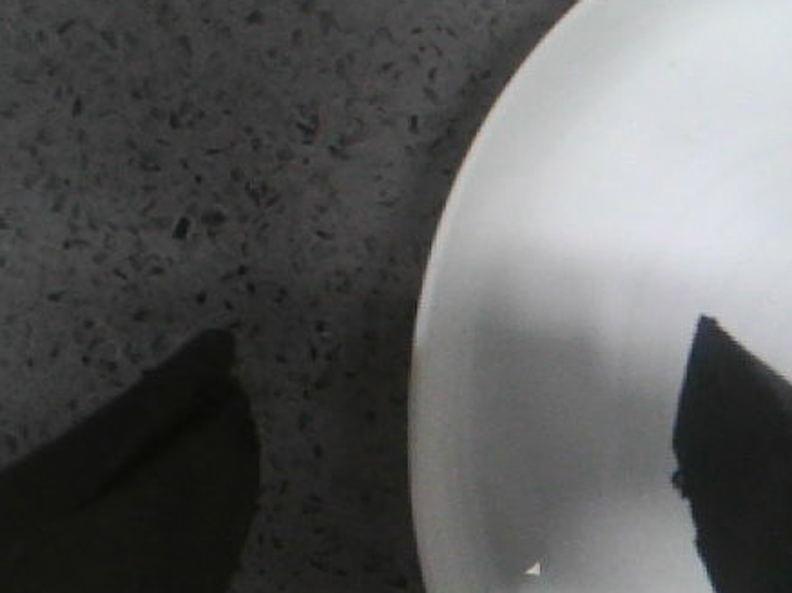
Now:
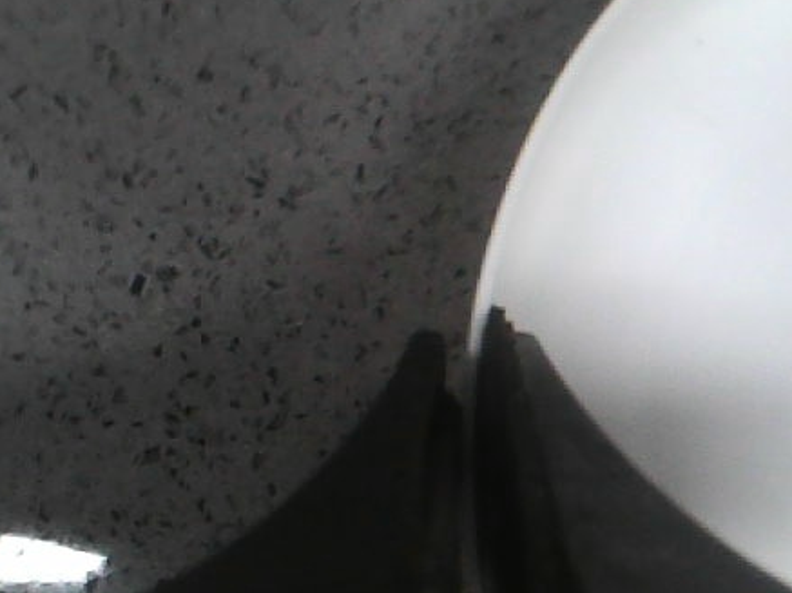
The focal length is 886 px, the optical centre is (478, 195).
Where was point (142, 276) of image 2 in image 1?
[187, 220]
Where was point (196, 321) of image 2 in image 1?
[239, 270]
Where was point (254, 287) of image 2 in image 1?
[303, 236]
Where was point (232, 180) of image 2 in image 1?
[284, 123]
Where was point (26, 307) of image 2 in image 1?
[65, 245]
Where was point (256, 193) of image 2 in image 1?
[308, 137]
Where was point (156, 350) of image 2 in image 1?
[199, 297]
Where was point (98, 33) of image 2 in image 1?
out of view
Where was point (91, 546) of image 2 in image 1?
hidden
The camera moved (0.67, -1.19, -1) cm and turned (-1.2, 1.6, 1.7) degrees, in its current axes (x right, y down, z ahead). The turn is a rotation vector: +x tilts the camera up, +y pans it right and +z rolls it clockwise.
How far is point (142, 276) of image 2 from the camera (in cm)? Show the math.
Match in image 1: (187, 220)
Lens distortion: small
Corrected for the turn = (187, 220) rotated by (1.2, -1.6, -1.7) degrees = (160, 211)
Shift in y = 211 - 276 = -65 px
Pixels from centre = 211 - 195 = 16 px
Depth = (focal length · move down - pixels from centre · move ahead) / shift = (886 · (-1.19) - 16 · (-1)) / (-65) = (-1054.34 - (-16)) / (-65) = -1038.34 / (-65) = 16.0 cm
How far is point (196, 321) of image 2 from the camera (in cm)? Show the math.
Match in image 1: (239, 270)
Lens distortion: small
Corrected for the turn = (239, 270) rotated by (1.2, -1.6, -1.7) degrees = (215, 259)
Shift in y = 259 - 321 = -62 px
Pixels from centre = 259 - 195 = 64 px
Depth = (focal length · move down - pixels from centre · move ahead) / shift = (886 · (-1.19) - 64 · (-1)) / (-62) = (-1054.34 - (-64)) / (-62) = -990.34 / (-62) = 16.0 cm
